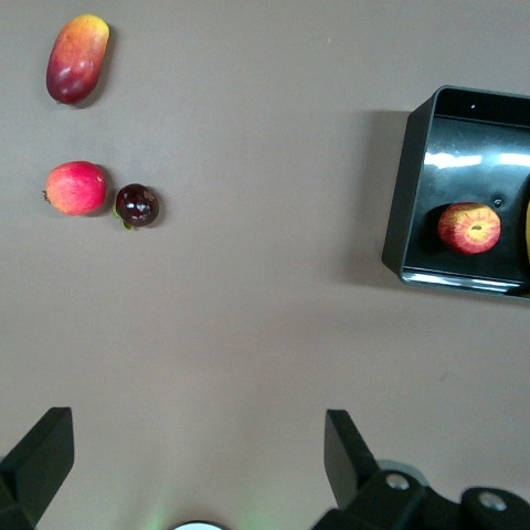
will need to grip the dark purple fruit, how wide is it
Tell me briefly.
About 5.9 cm across.

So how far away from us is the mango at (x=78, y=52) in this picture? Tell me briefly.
About 55.3 cm.

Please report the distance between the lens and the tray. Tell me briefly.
60.6 cm from the camera.

